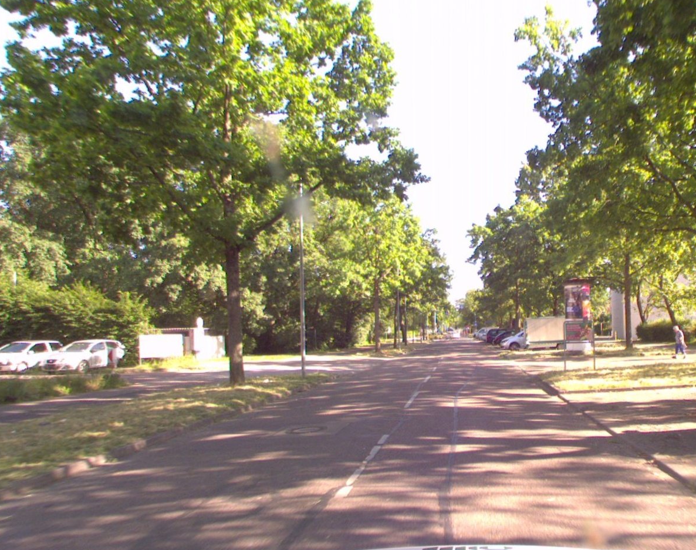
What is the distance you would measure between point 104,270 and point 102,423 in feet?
119

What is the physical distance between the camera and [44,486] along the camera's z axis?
7.57 m

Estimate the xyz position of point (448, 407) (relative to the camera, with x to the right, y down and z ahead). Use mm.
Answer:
(2088, 2668, 11269)

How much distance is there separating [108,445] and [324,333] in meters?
47.2

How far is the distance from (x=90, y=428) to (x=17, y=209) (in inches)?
1720

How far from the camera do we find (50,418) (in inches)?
496

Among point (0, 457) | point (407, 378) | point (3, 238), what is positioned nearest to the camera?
point (0, 457)

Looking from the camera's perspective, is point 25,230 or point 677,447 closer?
point 677,447

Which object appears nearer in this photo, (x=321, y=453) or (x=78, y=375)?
(x=321, y=453)

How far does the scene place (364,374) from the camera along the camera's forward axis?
920 inches

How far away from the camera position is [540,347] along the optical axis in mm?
35157

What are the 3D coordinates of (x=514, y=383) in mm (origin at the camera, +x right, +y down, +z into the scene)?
(4958, 3144, 15996)

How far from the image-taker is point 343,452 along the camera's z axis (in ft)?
24.6

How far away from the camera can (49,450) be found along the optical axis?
9185mm

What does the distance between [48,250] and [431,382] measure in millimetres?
36055

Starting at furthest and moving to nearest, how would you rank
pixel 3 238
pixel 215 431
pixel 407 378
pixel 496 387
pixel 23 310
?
pixel 3 238 → pixel 23 310 → pixel 407 378 → pixel 496 387 → pixel 215 431

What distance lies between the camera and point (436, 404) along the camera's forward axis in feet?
39.0

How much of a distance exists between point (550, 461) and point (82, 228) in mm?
53412

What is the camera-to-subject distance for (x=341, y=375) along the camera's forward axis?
23.5m

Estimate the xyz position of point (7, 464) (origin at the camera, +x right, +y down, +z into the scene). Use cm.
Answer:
(-444, 255, 850)

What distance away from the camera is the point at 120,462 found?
8711mm

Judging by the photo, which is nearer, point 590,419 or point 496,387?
point 590,419

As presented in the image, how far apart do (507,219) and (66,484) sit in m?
44.2
